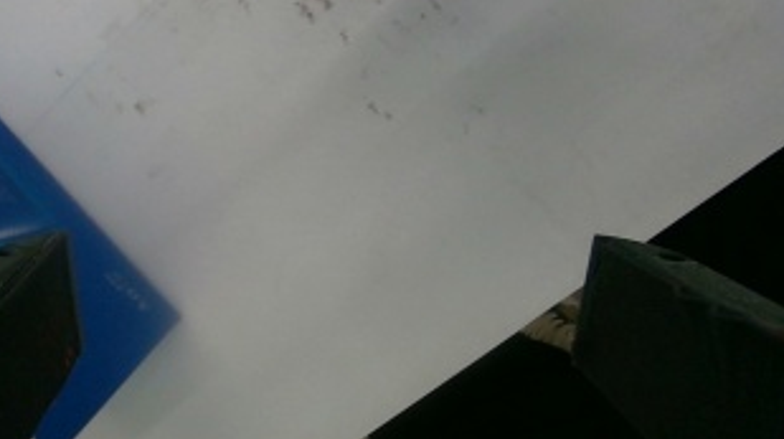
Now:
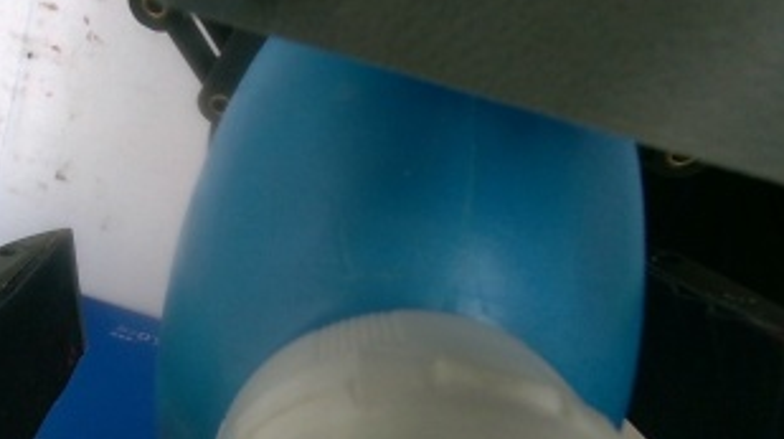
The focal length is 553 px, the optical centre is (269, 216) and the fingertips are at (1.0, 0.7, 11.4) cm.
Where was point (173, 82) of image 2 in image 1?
[292, 81]
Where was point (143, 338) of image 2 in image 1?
[131, 295]
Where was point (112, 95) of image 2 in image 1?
[231, 62]
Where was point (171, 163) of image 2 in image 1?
[246, 151]
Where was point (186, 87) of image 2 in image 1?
[303, 92]
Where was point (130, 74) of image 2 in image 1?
[257, 53]
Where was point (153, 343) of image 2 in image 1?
[139, 305]
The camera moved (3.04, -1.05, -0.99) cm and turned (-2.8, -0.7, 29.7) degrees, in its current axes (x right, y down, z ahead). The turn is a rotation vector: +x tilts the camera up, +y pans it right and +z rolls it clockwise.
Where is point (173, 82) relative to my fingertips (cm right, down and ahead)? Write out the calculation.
Match in image 1: (292, 81)
Lens distortion: small
Corrected for the turn = (292, 81) rotated by (2.8, 0.7, -29.7) degrees = (221, 58)
Shift in x = 221 - 173 = 48 px
Pixels from centre = 221 - 269 = -48 px
Depth = (focal length * move right - pixels from centre * move ahead) / shift = (553 * 3.04 - (-48) * (-0.99)) / 48 = (1681.12 - 47.52) / 48 = 1633.6 / 48 = 34.0 cm
Right of the camera = (x - centre x) * depth / focal length = (173 - 269) * 34.0 / 553 = -5.9 cm
Down from the camera = (y - centre y) * depth / focal length = (82 - 216) * 34.0 / 553 = -8.2 cm
Offset = (right, down, depth) - fingertips = (-5.9, -8.2, 34.0) - (1.0, 0.7, 11.4) = (-6.9, -8.9, 22.6) cm
Is that point where the fingertips would close? no
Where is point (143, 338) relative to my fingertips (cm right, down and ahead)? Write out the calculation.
Match in image 1: (131, 295)
Lens distortion: small
Corrected for the turn = (131, 295) rotated by (2.8, 0.7, -29.7) degrees = (189, 324)
Shift in x = 189 - 143 = 46 px
Pixels from centre = 189 - 269 = -80 px
Depth = (focal length * move right - pixels from centre * move ahead) / shift = (553 * 3.04 - (-80) * (-0.99)) / 46 = (1681.12 - 79.2) / 46 = 1601.92 / 46 = 34.8 cm
Right of the camera = (x - centre x) * depth / focal length = (143 - 269) * 34.8 / 553 = -7.9 cm
Down from the camera = (y - centre y) * depth / focal length = (338 - 216) * 34.8 / 553 = 7.7 cm
Offset = (right, down, depth) - fingertips = (-7.9, 7.7, 34.8) - (1.0, 0.7, 11.4) = (-8.9, 7.0, 23.4) cm
Is that point where the fingertips would close? no
